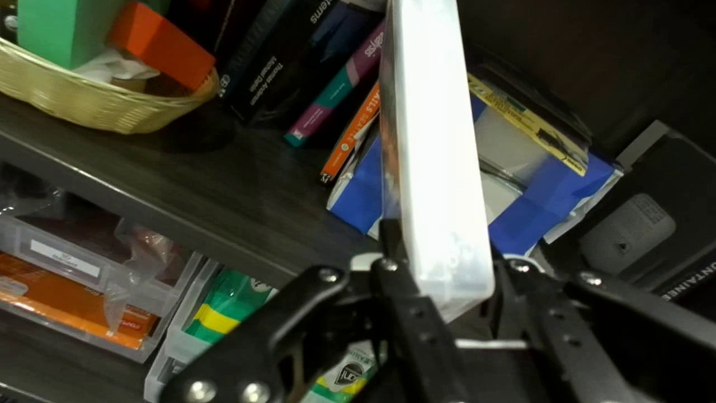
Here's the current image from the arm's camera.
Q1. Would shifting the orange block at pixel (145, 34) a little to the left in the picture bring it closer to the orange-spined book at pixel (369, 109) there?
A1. no

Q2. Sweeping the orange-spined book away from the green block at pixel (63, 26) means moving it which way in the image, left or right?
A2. right

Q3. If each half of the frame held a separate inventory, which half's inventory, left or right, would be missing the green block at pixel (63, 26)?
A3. right

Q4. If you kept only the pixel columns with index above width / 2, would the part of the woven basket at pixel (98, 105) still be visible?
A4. no

